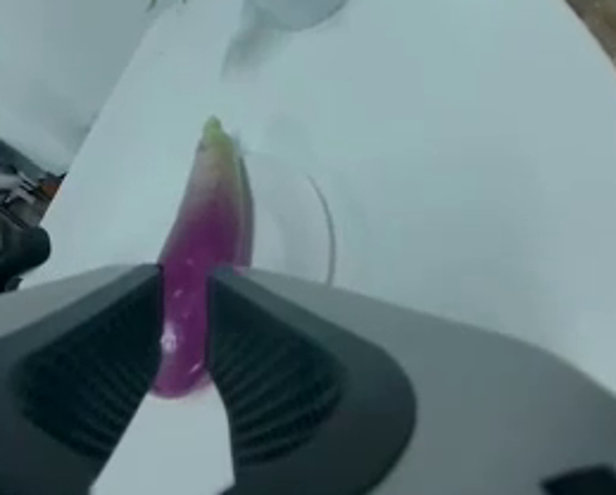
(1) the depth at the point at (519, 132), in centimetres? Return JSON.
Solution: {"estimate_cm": 15.6}
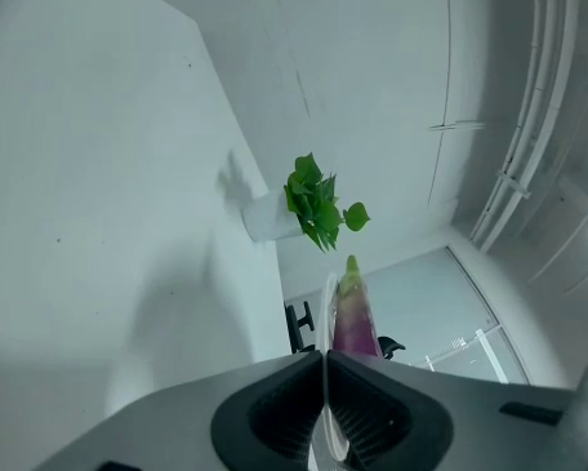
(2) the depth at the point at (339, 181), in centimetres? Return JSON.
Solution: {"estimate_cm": 150.7}
